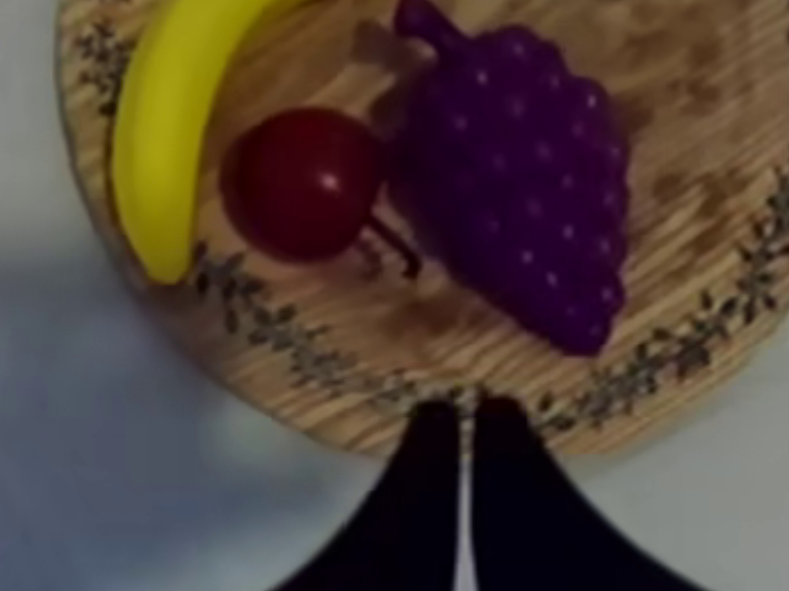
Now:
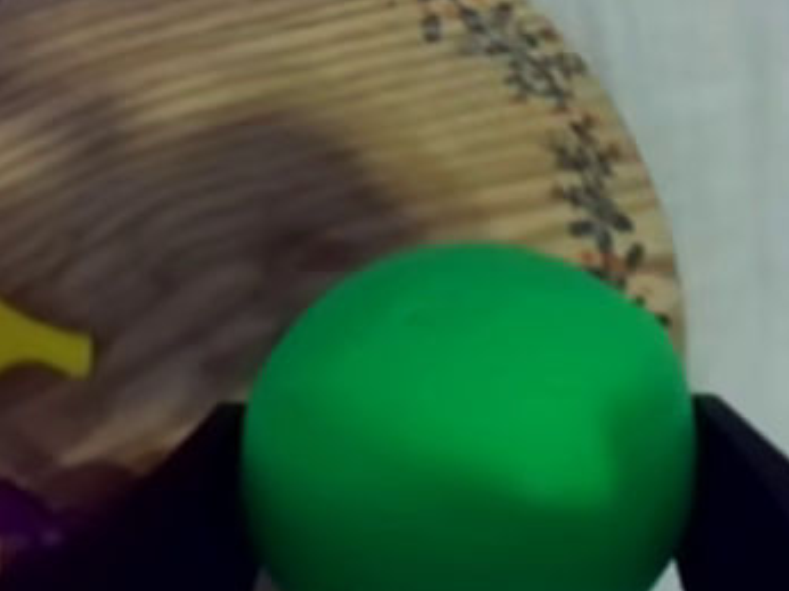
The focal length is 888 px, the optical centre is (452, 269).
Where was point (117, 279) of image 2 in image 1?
out of view
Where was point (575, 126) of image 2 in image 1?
out of view
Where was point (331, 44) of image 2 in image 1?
out of view
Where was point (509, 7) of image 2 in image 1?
out of view
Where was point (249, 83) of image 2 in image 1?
out of view
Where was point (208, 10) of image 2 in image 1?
out of view
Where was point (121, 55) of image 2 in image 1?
out of view
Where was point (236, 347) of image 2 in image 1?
out of view
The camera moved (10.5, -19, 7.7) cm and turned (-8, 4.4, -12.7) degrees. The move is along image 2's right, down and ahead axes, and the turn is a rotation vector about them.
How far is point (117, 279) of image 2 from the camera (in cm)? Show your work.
Same point in image 1: out of view, so can't triangulate
Depth by eye ≈ 23.7 cm
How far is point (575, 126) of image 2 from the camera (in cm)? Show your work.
Same point in image 1: out of view, so can't triangulate
Depth by eye ≈ 26.2 cm
